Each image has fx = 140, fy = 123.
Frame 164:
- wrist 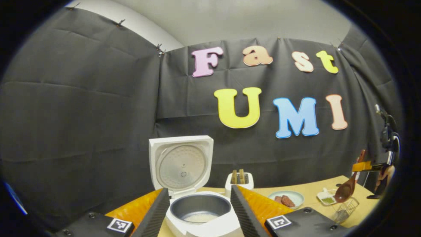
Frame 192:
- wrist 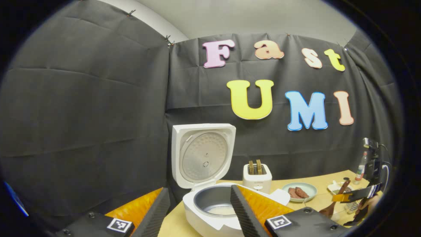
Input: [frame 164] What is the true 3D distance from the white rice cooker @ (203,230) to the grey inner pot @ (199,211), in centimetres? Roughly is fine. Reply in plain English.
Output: It comes to 31 centimeters.
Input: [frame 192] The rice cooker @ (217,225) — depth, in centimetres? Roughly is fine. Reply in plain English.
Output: Roughly 24 centimeters from the viewpoint.
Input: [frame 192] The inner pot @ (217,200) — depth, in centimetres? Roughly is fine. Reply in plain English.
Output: It's roughly 48 centimeters from the lens.
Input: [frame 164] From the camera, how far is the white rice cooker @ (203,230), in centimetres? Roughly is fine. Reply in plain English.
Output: About 22 centimeters from the camera.
